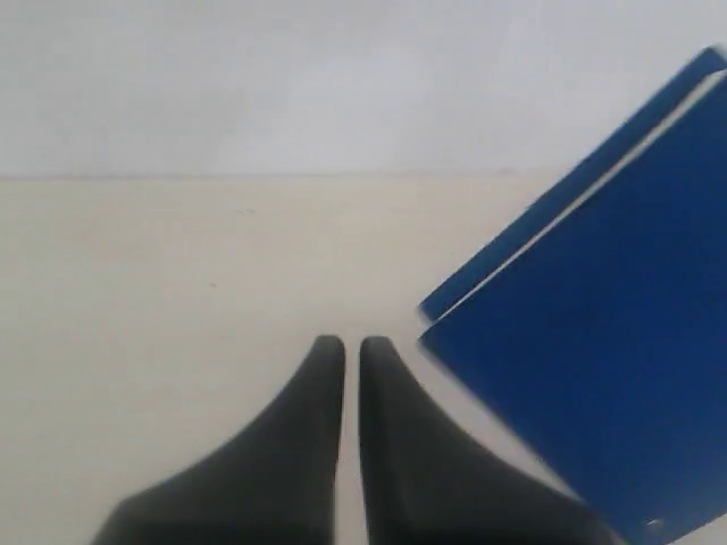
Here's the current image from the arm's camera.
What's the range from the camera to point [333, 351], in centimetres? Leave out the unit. 10.8
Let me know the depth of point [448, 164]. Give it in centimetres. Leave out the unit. 62.7
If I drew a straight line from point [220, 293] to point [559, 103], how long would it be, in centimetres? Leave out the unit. 39.6
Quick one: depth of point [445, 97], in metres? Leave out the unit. 0.554
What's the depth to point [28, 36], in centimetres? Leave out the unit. 42.8
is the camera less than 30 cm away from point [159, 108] No
